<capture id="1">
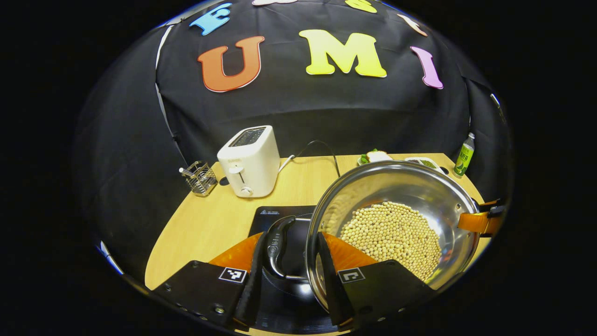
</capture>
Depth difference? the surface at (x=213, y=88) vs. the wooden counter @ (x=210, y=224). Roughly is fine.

Approximately 14 centimetres.

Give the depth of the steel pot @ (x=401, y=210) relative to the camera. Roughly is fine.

Close to 20 centimetres.

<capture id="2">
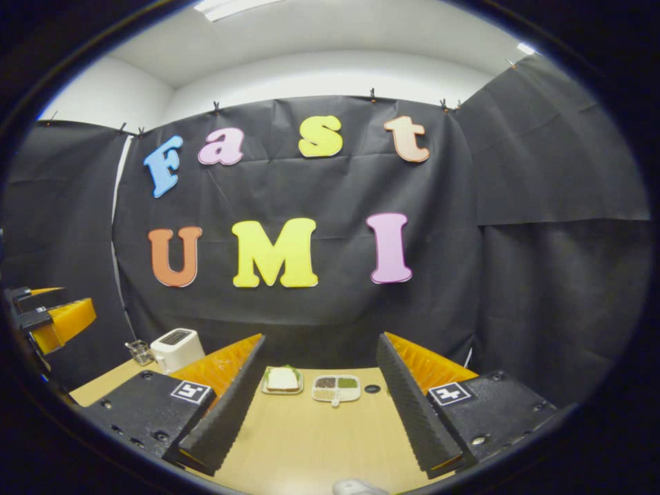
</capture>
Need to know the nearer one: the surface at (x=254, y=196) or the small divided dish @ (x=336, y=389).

The small divided dish @ (x=336, y=389) is the nearer one.

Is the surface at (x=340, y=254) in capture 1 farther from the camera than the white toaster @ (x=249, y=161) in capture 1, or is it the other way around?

The white toaster @ (x=249, y=161) in capture 1, I'd say.

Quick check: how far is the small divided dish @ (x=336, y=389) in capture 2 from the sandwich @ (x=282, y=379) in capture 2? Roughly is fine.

They're about 18 centimetres apart.

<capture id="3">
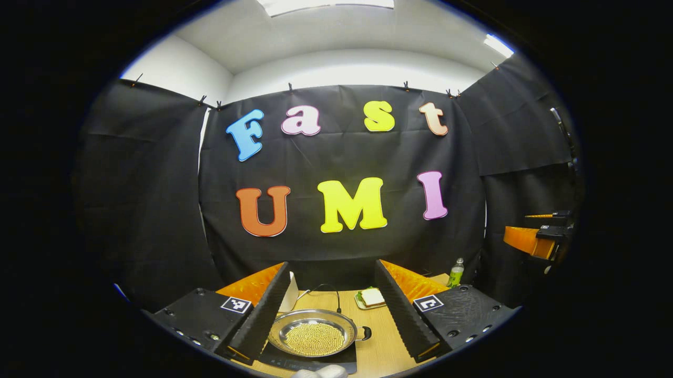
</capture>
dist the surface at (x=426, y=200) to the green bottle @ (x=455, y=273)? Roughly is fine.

About 46 centimetres, straight-line.

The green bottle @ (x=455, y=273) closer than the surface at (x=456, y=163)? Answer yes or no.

yes

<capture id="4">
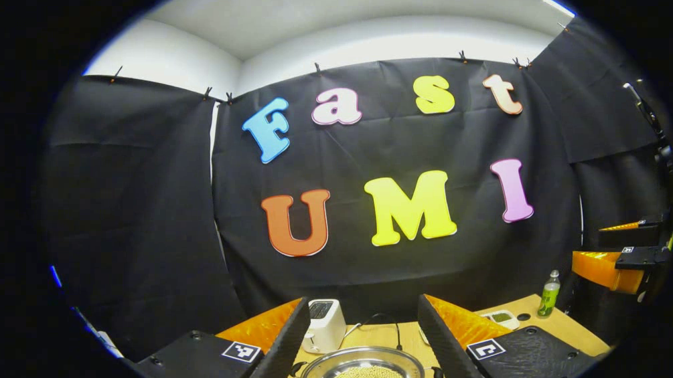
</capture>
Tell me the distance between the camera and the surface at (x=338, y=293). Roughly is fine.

Close to 77 centimetres.

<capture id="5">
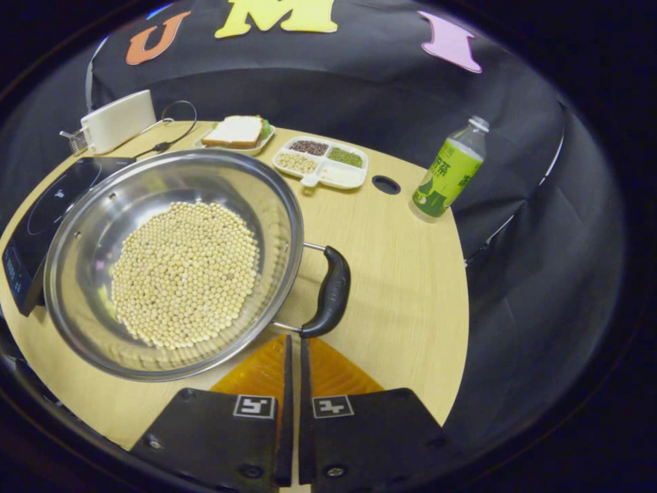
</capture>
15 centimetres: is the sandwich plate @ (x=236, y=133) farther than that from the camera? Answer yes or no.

yes

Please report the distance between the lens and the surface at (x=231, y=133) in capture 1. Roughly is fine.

About 58 centimetres from the camera.

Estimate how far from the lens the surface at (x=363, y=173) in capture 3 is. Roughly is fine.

Maybe 84 centimetres.

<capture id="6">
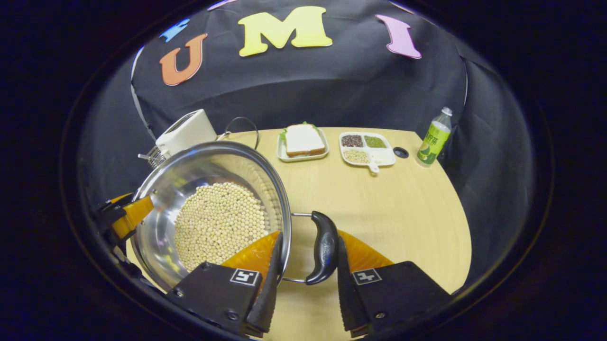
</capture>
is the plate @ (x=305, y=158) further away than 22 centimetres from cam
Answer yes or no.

yes

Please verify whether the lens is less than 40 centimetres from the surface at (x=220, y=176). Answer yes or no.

yes

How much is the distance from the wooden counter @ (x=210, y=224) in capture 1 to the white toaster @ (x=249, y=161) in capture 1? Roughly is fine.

Around 22 centimetres.

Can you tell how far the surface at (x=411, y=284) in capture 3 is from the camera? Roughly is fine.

I'd say 9 centimetres.

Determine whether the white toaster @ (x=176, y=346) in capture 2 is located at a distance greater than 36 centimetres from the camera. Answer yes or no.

yes

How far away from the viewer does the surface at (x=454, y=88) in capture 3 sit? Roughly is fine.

Roughly 96 centimetres from the viewpoint.

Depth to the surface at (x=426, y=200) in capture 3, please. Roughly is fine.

Depth: 80 centimetres.

